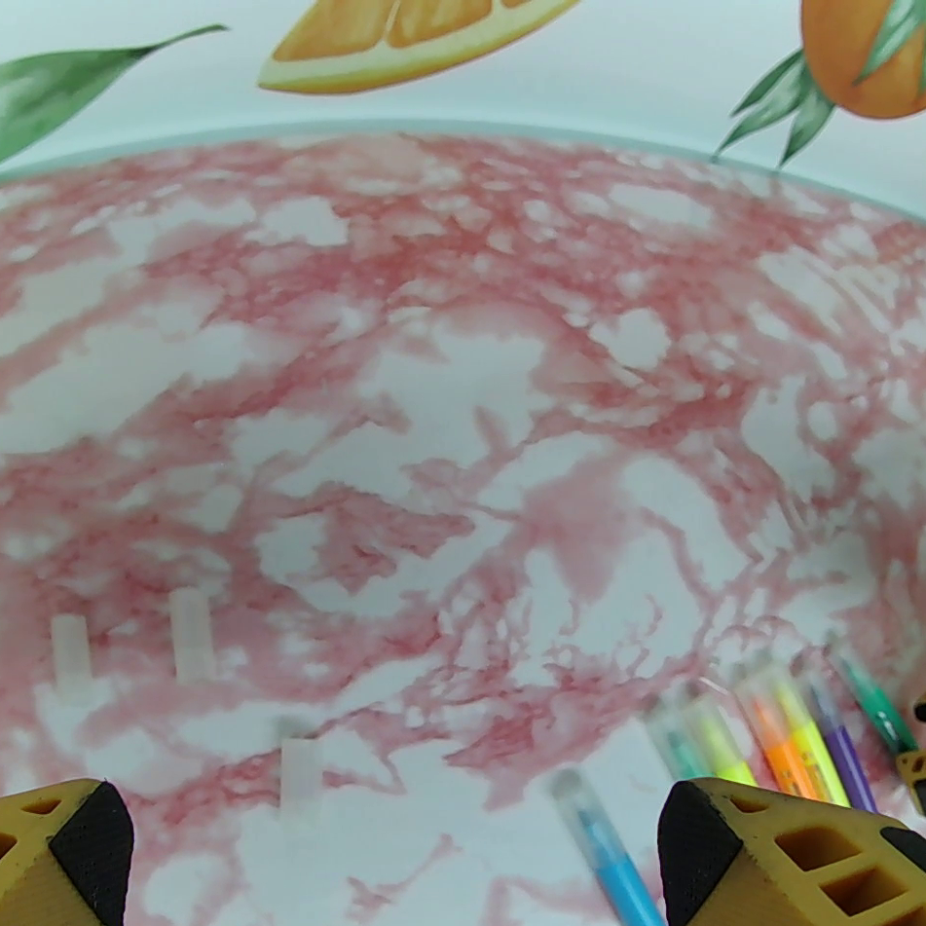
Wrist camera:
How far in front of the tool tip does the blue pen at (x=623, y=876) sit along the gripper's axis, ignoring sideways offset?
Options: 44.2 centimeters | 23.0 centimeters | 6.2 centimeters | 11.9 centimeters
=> 6.2 centimeters
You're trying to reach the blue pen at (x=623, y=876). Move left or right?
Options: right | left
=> right
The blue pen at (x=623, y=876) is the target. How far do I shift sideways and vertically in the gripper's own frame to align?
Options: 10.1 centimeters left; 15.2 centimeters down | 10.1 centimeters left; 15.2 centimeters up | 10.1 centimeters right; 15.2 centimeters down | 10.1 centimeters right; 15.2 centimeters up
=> 10.1 centimeters right; 15.2 centimeters down
